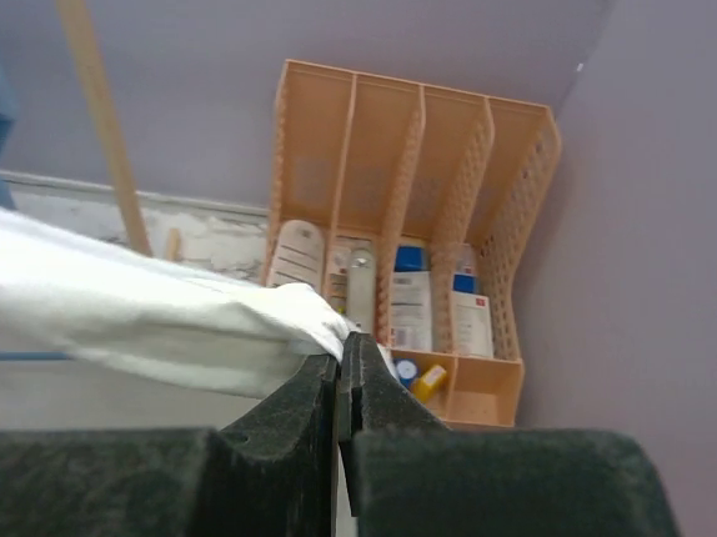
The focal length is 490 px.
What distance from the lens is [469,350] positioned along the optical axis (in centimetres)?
63.9

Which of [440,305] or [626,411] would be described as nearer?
[626,411]

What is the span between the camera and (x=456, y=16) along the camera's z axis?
1.870ft

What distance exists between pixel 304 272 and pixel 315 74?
266 mm

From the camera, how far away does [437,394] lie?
1.926 feet

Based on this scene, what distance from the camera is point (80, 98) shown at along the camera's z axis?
66.4 cm

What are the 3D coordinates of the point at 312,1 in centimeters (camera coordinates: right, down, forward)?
(-5.2, -30.3, 56.4)

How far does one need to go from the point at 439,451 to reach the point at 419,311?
0.66 metres

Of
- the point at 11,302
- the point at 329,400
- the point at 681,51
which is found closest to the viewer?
the point at 329,400

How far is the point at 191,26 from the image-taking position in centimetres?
59.0

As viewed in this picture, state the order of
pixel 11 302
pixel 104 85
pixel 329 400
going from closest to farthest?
pixel 329 400
pixel 11 302
pixel 104 85

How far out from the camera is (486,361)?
0.58 m

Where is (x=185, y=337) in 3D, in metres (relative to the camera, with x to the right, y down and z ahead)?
(-0.053, 0.021, 0.152)

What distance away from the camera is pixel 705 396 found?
14.82 inches

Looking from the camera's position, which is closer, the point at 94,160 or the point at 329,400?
the point at 329,400

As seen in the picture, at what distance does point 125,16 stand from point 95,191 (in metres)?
0.29

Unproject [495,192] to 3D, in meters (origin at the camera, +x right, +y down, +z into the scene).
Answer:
(0.194, -0.107, 0.695)

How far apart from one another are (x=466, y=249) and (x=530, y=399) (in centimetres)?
25.0

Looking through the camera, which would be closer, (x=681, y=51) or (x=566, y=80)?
(x=681, y=51)

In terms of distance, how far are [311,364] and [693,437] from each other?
15.90 inches

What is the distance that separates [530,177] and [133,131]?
21.73 inches

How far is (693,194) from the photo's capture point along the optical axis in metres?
0.41

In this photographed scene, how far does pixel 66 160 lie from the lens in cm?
74.8
